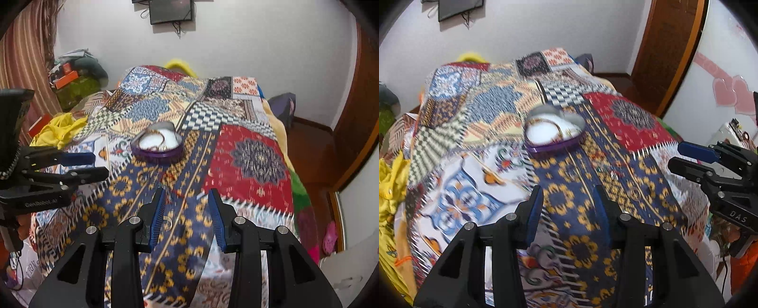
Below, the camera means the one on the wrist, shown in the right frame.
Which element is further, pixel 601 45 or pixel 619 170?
pixel 601 45

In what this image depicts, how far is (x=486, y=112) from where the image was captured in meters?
0.255

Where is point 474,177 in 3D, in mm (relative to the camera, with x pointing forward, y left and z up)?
(156, 121, -32)

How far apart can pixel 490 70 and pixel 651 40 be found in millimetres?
1936

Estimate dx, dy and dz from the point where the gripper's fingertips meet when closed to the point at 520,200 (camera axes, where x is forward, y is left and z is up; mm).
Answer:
(24, 55, -20)

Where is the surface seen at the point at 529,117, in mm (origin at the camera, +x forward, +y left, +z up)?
(234, 66, 59)

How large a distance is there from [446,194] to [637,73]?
2.284 metres

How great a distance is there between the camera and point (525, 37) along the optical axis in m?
0.970

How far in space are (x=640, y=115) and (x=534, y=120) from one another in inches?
9.14

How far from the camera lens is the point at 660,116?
1062 millimetres

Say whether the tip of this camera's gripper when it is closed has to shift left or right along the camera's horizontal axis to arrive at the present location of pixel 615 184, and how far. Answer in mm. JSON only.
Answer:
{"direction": "right", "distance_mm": 64}

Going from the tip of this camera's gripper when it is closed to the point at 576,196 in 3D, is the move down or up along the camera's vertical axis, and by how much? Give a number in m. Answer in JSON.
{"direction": "down", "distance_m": 0.021}

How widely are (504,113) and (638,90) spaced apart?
2049 mm

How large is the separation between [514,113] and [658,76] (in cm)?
192.4

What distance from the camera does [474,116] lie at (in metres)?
0.246

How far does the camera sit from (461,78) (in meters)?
0.382

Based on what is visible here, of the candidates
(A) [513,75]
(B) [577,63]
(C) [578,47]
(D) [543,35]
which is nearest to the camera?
(A) [513,75]

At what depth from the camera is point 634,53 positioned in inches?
62.39

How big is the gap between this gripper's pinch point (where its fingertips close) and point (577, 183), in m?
0.063

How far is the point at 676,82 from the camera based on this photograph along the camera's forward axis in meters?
0.792

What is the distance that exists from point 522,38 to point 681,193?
1.480m

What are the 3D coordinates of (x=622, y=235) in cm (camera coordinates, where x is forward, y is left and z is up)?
(6.1, -2.7, -4.1)

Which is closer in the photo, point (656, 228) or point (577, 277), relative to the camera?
point (656, 228)

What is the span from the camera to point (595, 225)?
154 mm

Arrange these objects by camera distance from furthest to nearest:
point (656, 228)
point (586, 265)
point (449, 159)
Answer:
point (449, 159), point (586, 265), point (656, 228)

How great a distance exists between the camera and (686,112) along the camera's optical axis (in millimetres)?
818

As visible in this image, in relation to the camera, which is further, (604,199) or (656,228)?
(604,199)
